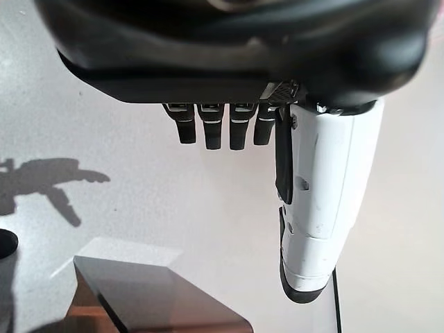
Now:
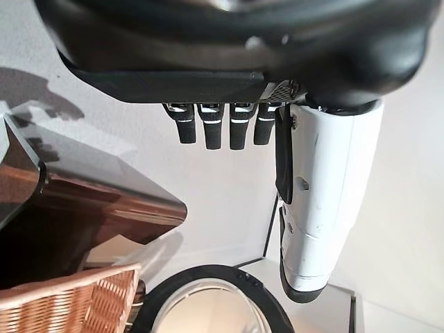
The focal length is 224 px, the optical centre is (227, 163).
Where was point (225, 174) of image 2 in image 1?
[271, 257]
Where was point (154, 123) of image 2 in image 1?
[196, 225]
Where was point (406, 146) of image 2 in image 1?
out of view
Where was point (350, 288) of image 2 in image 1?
out of view
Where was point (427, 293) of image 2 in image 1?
out of view
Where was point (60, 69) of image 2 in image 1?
[115, 202]
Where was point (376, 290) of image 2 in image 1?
out of view
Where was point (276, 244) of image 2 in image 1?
[350, 328]
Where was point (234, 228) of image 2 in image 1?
[296, 319]
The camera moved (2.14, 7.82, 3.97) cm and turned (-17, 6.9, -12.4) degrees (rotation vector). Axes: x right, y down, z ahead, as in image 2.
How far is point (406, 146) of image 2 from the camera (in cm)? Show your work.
Match in image 1: out of view, so can't triangulate
Depth ≈ 120.0 cm
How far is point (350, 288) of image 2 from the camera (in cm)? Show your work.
Match in image 1: out of view, so can't triangulate
Depth ≈ 145.6 cm
